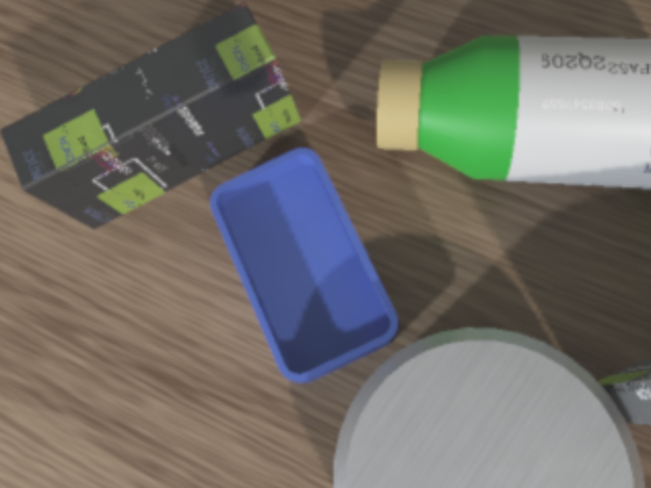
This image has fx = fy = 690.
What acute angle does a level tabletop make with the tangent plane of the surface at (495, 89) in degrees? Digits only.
10
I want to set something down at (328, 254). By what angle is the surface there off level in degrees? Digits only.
0
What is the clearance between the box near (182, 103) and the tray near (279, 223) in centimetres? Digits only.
1.3
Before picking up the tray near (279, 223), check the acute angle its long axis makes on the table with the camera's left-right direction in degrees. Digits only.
65
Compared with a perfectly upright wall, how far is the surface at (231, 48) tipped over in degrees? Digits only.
90
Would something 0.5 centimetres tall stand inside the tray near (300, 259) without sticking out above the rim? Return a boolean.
True
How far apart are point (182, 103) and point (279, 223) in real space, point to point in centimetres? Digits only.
6.0
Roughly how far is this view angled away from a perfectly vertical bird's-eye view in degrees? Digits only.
15
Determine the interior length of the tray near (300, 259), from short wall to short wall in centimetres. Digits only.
7.0
